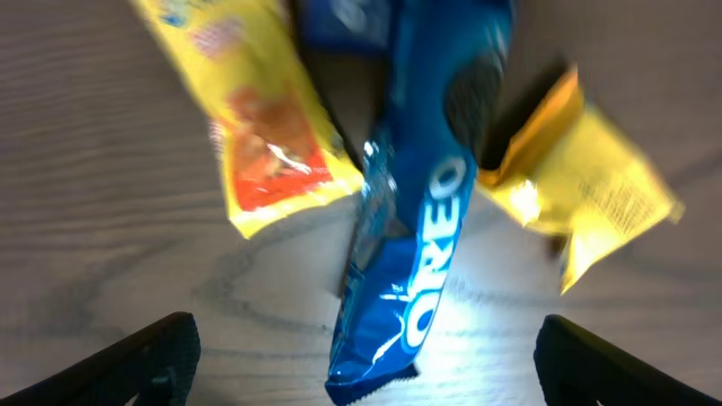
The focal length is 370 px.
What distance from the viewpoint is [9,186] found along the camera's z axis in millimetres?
190

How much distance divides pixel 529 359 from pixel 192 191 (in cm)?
20.2

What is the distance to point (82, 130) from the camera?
18.2 centimetres

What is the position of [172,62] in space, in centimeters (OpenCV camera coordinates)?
(-9.1, -6.7, 17.3)

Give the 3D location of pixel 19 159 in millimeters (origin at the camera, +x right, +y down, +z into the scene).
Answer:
(-178, -23, 187)

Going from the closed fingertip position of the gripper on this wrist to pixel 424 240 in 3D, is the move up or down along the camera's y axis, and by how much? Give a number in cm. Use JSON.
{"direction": "up", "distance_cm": 1.9}

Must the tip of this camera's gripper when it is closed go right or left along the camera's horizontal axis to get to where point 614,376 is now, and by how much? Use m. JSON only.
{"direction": "right", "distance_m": 0.047}

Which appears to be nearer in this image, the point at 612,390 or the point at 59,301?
the point at 612,390

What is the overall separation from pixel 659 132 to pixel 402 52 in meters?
0.131

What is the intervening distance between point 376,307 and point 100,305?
164 mm

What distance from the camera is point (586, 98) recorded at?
169 mm

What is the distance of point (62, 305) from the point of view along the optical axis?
205 millimetres

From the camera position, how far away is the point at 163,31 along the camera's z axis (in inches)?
5.88

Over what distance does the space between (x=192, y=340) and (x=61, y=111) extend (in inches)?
6.26

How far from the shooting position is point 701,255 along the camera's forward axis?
7.19 inches

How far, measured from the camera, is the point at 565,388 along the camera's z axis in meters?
0.082

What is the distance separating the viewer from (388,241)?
149 mm

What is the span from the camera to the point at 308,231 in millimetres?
189

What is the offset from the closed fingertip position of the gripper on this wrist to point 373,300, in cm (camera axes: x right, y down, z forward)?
(0.5, 0.6, 5.3)

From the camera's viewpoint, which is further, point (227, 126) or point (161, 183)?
point (161, 183)

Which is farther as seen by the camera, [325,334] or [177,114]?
[325,334]

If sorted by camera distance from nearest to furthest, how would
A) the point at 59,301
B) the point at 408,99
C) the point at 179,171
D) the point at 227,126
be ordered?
1. the point at 408,99
2. the point at 227,126
3. the point at 179,171
4. the point at 59,301

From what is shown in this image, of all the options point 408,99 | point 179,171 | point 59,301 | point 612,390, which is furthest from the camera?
point 59,301

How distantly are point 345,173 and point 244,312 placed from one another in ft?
0.332

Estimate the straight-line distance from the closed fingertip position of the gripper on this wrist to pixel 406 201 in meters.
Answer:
0.062

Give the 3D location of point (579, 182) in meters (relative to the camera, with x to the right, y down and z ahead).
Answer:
(0.088, -0.009, 0.150)

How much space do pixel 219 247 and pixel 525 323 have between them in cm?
16.8
